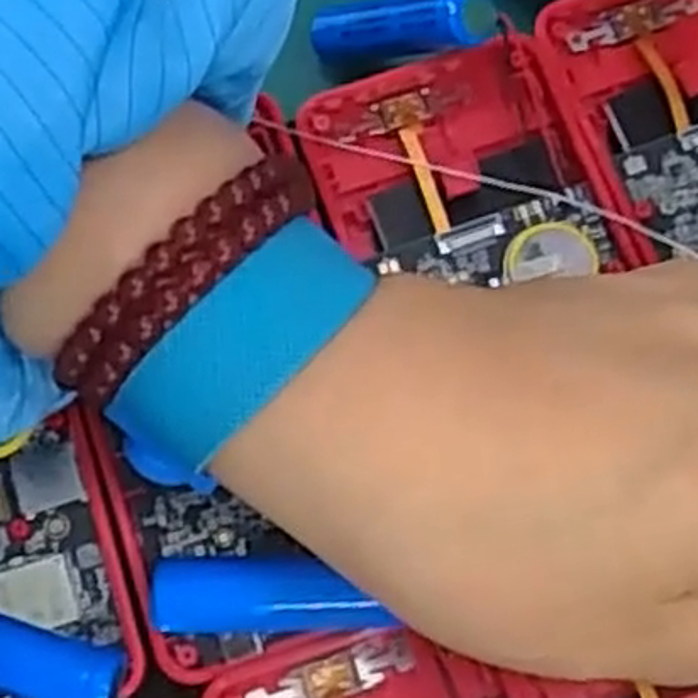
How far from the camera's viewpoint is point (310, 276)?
0.216m

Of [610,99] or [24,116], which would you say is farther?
[610,99]

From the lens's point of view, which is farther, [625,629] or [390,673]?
[390,673]

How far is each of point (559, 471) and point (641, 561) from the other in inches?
0.80

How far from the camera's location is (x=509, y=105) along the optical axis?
0.928ft

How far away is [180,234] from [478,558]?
0.235ft

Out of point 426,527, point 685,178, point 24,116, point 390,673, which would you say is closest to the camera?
point 24,116

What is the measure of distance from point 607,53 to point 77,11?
159mm

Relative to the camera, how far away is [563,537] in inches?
7.49

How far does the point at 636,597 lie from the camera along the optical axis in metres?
0.199

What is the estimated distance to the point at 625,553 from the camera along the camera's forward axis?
0.634 ft

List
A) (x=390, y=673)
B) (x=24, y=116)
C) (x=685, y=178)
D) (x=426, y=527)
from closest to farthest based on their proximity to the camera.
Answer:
(x=24, y=116)
(x=426, y=527)
(x=390, y=673)
(x=685, y=178)

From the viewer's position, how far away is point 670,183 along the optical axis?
0.275m

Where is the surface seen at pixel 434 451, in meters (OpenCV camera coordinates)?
(0.014, 0.016, 0.192)

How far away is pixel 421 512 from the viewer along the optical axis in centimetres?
19.2

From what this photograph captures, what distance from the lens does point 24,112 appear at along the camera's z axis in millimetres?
168

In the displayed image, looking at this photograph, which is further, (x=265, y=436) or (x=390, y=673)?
(x=390, y=673)

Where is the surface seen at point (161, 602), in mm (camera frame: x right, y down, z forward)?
(-37, 50, 239)

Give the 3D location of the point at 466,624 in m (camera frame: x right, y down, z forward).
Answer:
(0.020, 0.046, 0.202)

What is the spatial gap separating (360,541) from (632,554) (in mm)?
44

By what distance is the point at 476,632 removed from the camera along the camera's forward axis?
0.202 metres

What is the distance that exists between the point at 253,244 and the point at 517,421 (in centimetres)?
5.3

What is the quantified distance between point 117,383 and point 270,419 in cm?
2.8
